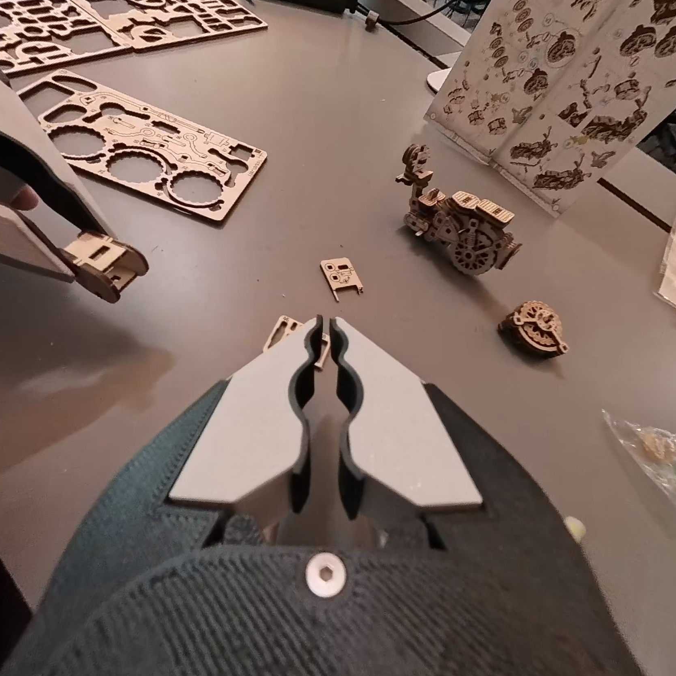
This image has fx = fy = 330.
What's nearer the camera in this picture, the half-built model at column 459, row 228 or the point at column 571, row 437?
The point at column 571, row 437
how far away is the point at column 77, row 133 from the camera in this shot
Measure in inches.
8.9 in
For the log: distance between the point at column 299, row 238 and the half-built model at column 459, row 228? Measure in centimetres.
11.5 cm
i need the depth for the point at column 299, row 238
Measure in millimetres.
232 mm
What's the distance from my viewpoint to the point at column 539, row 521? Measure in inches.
2.4 in
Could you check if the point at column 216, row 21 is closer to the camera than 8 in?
No
